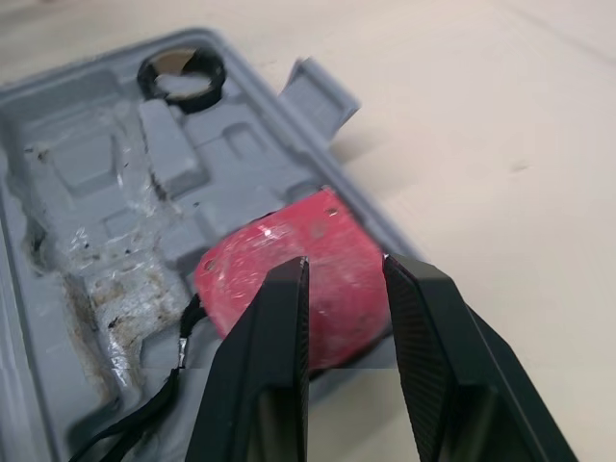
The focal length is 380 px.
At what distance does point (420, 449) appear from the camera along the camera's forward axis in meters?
0.076

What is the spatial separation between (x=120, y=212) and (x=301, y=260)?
94 millimetres

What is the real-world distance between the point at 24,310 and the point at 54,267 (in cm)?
2.0

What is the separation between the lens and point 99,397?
0.106m

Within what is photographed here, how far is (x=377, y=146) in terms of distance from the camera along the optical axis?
0.184 m

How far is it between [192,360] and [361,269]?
0.201 feet

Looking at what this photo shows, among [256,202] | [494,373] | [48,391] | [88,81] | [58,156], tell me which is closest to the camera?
[494,373]

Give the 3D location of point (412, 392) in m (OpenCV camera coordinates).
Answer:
(0.021, 0.034, 0.079)

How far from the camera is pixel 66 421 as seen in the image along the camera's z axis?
0.341 feet

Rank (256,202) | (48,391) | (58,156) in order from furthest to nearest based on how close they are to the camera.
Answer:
(58,156) > (256,202) > (48,391)

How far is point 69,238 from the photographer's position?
14.7 centimetres

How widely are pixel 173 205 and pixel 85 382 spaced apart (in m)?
0.071

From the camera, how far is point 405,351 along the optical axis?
3.30 inches

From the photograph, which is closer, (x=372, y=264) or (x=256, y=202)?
(x=372, y=264)

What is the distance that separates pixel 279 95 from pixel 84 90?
0.108m

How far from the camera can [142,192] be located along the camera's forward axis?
16.0 centimetres

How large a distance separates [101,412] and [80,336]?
25 millimetres

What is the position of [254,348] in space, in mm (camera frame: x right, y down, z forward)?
(-10, 20, 65)

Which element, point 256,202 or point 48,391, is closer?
point 48,391

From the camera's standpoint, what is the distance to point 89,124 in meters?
0.185

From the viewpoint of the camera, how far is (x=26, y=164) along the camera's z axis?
0.563 feet

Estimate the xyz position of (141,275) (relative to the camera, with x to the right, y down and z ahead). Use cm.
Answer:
(-6.1, 1.6, 13.7)

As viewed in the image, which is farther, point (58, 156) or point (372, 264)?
point (58, 156)
